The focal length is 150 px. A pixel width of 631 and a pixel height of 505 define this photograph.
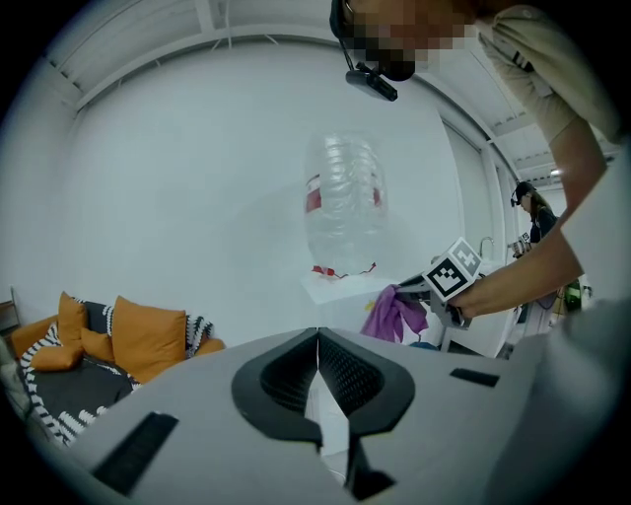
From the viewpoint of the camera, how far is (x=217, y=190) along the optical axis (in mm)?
594

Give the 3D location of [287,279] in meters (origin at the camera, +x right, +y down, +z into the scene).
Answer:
(-0.129, 0.122, 0.668)

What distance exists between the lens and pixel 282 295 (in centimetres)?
66.5

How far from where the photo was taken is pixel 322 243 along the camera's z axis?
0.409 meters

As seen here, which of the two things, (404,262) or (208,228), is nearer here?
(208,228)

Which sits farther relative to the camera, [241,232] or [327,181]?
[241,232]

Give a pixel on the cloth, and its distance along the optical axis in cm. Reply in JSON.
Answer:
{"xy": [391, 314], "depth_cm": 34.1}

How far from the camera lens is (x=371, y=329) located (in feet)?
1.088

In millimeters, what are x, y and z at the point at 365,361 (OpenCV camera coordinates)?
(25, 54, 63)

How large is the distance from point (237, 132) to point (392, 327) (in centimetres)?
106.0

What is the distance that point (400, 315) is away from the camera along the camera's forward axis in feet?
1.115

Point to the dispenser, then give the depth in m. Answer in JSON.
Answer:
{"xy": [339, 287], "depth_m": 0.382}

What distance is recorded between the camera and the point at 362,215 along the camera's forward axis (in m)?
0.383

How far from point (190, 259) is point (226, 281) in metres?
0.206

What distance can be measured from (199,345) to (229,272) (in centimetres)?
36.4

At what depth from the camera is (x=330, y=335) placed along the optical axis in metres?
0.095

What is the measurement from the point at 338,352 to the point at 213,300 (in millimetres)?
733

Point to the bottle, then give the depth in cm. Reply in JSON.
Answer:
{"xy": [341, 202], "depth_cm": 37.7}

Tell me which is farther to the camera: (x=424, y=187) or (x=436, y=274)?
(x=424, y=187)

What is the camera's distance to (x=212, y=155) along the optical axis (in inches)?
22.69
